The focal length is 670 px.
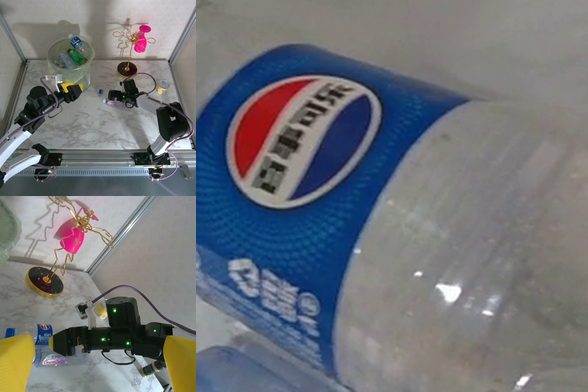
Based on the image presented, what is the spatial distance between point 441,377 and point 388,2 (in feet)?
0.361

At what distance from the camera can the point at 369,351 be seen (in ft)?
0.317

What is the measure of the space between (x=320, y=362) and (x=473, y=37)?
0.294 ft

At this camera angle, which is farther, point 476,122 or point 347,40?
point 347,40

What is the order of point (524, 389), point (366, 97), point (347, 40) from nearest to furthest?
1. point (524, 389)
2. point (366, 97)
3. point (347, 40)

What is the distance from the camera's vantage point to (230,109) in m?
0.114

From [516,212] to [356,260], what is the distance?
0.024 meters

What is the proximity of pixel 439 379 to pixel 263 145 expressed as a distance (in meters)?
0.047

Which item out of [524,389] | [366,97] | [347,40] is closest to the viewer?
[524,389]

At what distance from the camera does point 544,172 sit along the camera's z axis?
9.2 centimetres

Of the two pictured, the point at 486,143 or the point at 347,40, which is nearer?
the point at 486,143

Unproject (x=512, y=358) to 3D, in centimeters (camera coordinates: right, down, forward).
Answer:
(1.5, 2.1, 8.4)

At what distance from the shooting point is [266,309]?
10.8 cm

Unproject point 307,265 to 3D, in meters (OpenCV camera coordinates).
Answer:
(-0.013, 0.010, 0.100)

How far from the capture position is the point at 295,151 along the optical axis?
0.345 feet

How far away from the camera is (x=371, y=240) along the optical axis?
0.096 metres

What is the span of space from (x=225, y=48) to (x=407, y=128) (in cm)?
4.6

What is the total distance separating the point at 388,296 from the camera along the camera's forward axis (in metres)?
0.096

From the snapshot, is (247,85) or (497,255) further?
(247,85)

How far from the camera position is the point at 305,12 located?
17.9cm

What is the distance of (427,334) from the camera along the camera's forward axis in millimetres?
90

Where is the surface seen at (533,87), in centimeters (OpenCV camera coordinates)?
(3.2, -2.4, 15.3)
